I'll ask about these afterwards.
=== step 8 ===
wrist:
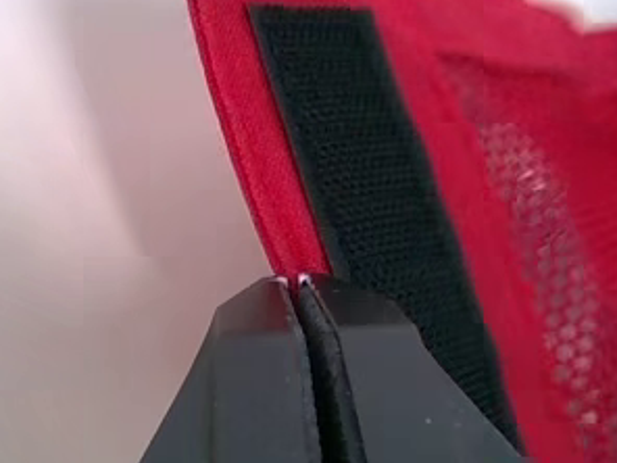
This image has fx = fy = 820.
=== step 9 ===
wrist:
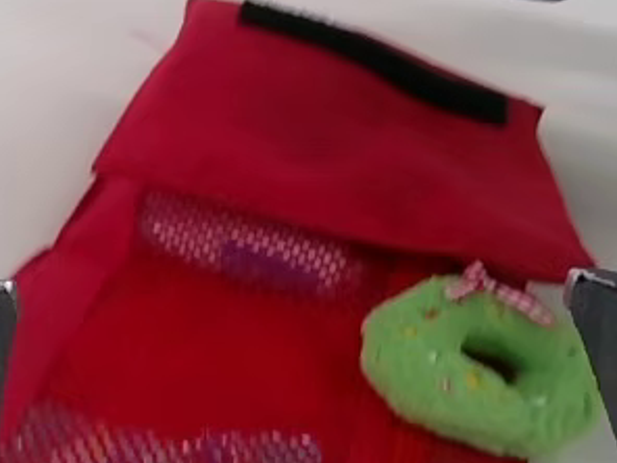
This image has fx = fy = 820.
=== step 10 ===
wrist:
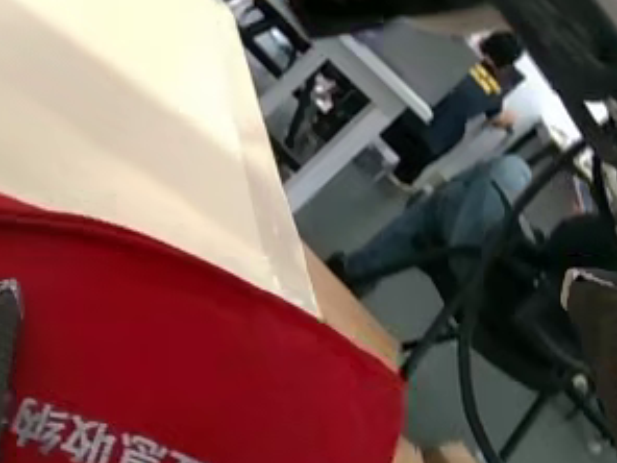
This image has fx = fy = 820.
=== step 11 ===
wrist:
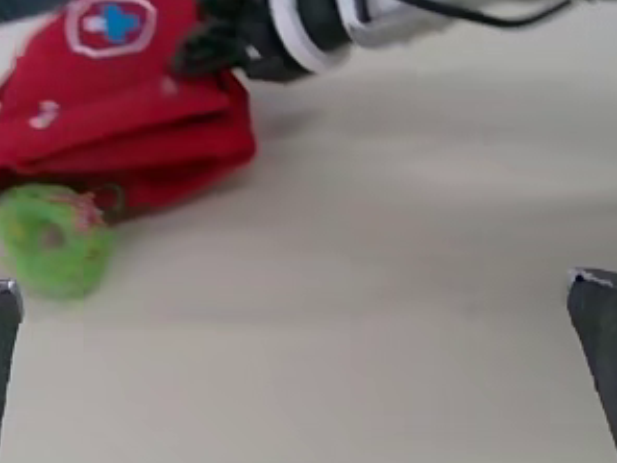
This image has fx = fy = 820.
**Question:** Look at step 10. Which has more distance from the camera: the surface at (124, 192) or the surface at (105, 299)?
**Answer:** It would be the surface at (124, 192).

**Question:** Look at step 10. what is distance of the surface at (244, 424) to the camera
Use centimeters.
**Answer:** Its depth is about 11.6 centimetres.

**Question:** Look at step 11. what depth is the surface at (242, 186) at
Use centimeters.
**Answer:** Depth: 46.5 centimetres.

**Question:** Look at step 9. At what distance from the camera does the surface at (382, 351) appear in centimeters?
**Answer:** Maybe 24.5 centimetres.

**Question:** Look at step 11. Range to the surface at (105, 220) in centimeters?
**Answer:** Around 46.0 centimetres.

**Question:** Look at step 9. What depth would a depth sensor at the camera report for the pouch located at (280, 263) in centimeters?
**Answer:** Estimated at 28.5 centimetres.

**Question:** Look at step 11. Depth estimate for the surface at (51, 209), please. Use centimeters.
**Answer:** Its depth is about 43.4 centimetres.

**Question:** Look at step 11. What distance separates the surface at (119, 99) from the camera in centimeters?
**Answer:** 47.0 centimetres, roughly.

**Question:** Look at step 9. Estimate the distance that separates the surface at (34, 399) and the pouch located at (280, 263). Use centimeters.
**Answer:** Close to 9.5 centimetres.

